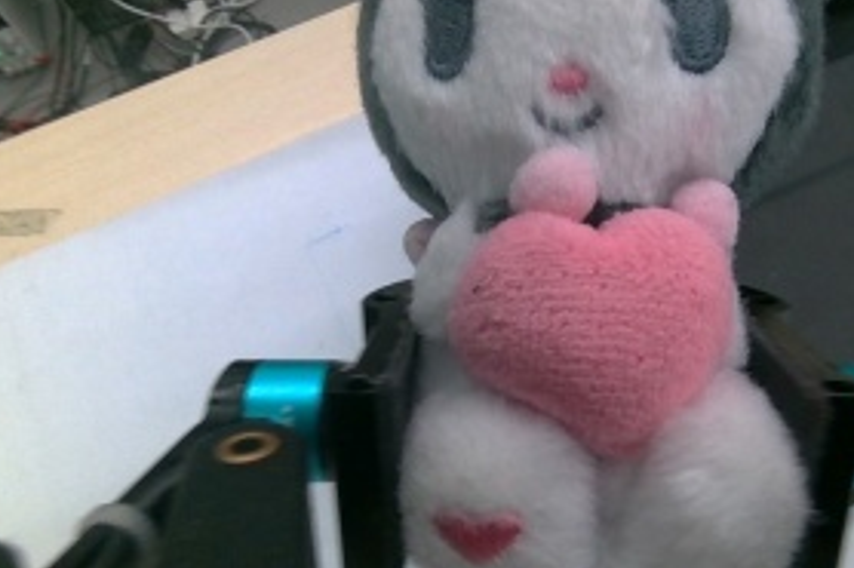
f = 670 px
Would you mind estimating how wide the pink heart at pixel 591,308 is? [mm] Answer: About 23 millimeters, judging by the image.
